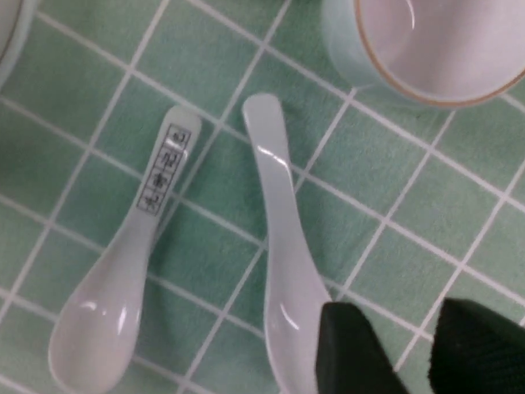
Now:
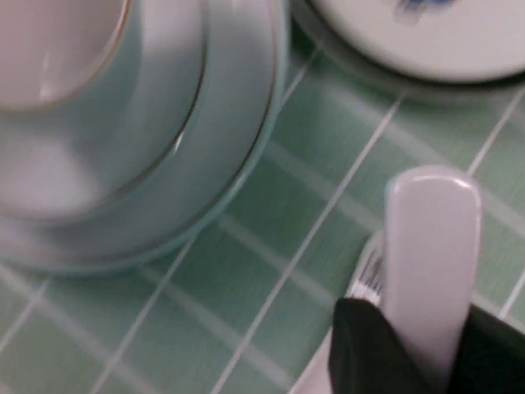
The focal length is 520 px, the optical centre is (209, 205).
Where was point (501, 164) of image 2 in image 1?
[304, 25]
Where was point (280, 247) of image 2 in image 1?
[75, 128]
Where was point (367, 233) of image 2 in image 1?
[165, 107]
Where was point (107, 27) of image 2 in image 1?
out of view
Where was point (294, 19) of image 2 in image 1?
out of view
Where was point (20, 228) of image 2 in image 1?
out of view
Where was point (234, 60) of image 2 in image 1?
out of view
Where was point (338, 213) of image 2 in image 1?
[135, 87]
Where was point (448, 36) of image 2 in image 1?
out of view
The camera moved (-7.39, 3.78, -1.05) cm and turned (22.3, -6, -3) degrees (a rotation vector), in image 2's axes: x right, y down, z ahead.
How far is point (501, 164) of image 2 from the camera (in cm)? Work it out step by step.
In image 1: (304, 25)
Lens distortion: small
Corrected for the turn = (304, 25) rotated by (-22.3, 6, 3) degrees = (359, 239)
Shift in x = 359 − 501 = -142 px
Pixels from centre = 359 − 209 = 150 px
Depth = (focal length × move right − pixels from centre × move ahead) ÷ shift = (520 × (-7.39) − 150 × (-1.05)) ÷ (-142) = (-3842.8 − (-157.5)) ÷ (-142) = -3685.3 ÷ (-142) = 26.0 cm
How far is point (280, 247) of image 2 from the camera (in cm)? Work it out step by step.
In image 1: (75, 128)
Lens distortion: small
Corrected for the turn = (75, 128) rotated by (-22.3, 6, 3) degrees = (129, 327)
Shift in x = 129 − 280 = -151 px
Pixels from centre = 129 − 209 = -80 px
Depth = (focal length × move right − pixels from centre × move ahead) ÷ shift = (520 × (-7.39) − (-80) × (-1.05)) ÷ (-151) = (-3842.8 − 84) ÷ (-151) = -3926.8 ÷ (-151) = 26.0 cm
